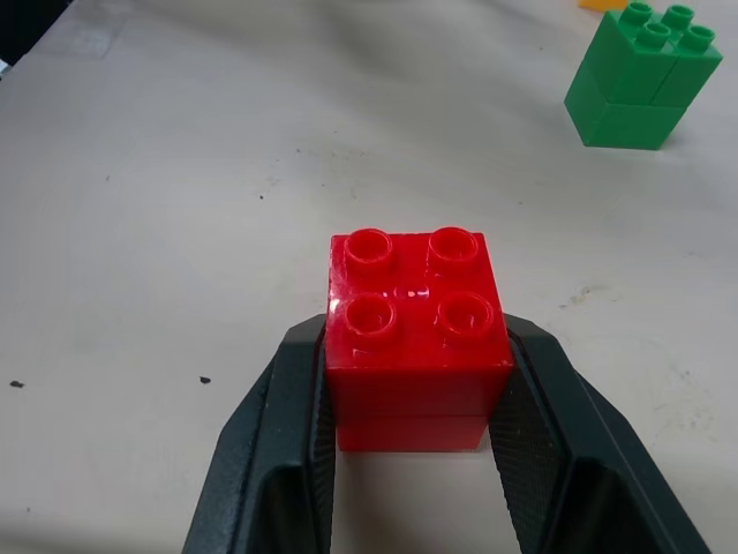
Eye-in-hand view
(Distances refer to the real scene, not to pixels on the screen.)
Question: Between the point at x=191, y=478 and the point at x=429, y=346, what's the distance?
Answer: 2.2 in.

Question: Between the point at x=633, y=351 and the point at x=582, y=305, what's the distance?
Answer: 0.7 in.

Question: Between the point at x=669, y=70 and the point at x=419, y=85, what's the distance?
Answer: 3.4 in.

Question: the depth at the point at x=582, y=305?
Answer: 4.9 in.

